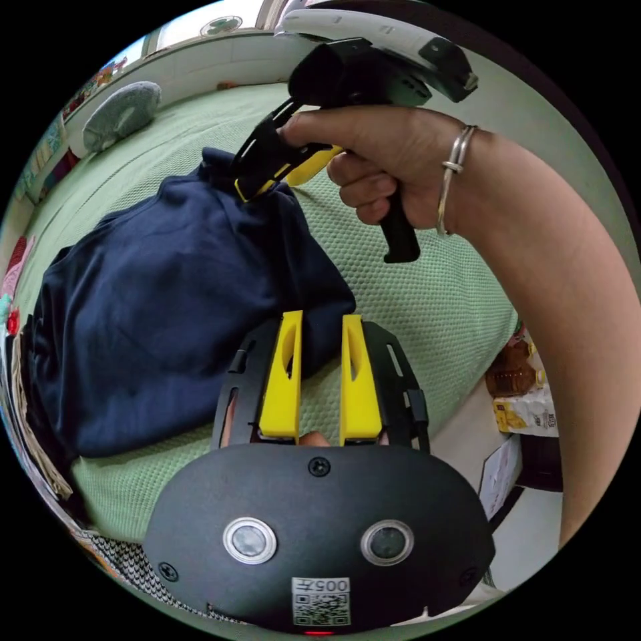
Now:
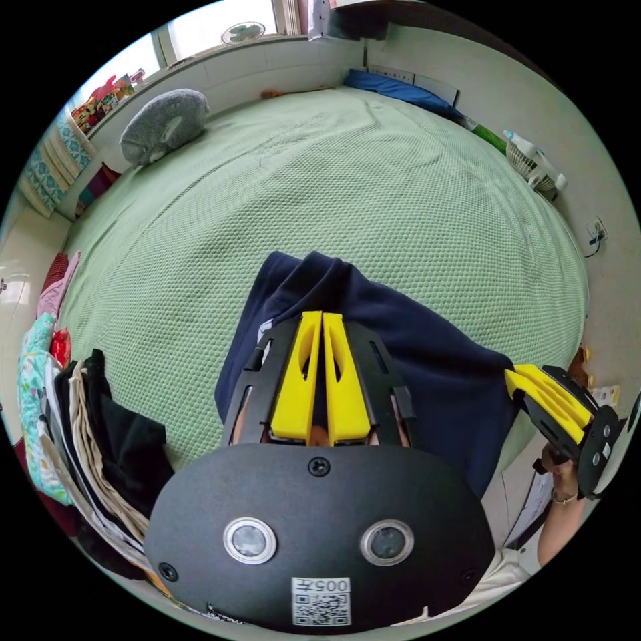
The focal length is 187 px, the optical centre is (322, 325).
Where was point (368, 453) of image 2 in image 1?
on the gripper
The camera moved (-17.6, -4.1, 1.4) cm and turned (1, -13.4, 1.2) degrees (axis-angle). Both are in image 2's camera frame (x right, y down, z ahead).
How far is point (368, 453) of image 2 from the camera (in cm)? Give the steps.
Match in image 1: it moves with the camera, so can't triangulate
Estimated depth ≈ 5.0 cm
